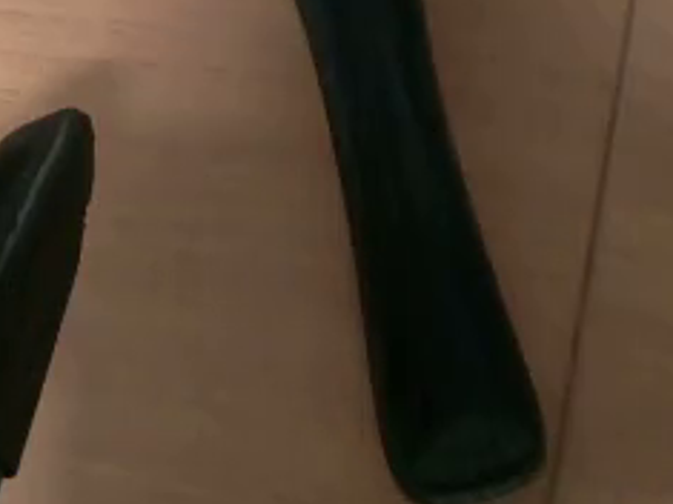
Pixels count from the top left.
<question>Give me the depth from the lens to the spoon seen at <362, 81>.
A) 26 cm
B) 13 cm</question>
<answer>B</answer>
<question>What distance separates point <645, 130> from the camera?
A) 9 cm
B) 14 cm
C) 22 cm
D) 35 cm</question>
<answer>B</answer>
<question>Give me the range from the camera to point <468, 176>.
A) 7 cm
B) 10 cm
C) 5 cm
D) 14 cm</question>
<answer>D</answer>
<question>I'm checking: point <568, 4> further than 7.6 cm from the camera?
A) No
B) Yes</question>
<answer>B</answer>
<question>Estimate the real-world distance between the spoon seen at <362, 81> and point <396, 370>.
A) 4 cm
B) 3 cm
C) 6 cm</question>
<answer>A</answer>
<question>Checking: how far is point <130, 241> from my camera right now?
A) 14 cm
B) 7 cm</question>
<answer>A</answer>
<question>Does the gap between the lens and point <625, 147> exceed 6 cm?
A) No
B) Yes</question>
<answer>B</answer>
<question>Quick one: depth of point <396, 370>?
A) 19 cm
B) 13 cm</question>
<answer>B</answer>
